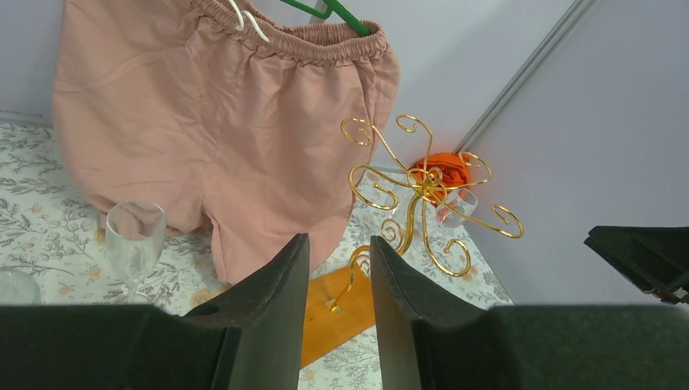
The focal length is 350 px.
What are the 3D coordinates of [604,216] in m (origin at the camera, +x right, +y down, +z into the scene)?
(0.581, 0.041, 0.779)

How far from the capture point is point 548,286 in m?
0.874

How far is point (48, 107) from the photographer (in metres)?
0.623

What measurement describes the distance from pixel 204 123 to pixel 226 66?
0.107m

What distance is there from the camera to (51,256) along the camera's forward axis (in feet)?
1.600

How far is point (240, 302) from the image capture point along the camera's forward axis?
0.258 feet

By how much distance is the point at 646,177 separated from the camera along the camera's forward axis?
0.719m

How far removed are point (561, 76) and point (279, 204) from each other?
0.779m

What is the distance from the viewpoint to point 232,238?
1.748ft

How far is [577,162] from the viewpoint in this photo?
83.5cm

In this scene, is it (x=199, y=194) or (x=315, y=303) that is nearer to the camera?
(x=199, y=194)

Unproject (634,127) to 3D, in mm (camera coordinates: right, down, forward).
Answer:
(619, -151, 740)

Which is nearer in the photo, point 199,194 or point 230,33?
point 230,33

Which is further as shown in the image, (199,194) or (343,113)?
(199,194)

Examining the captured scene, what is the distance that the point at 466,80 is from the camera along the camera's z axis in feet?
2.995

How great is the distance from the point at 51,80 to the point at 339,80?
510 mm

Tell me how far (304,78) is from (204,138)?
0.630 feet

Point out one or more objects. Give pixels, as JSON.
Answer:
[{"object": "clear stemmed wine glass", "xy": [135, 237]}]
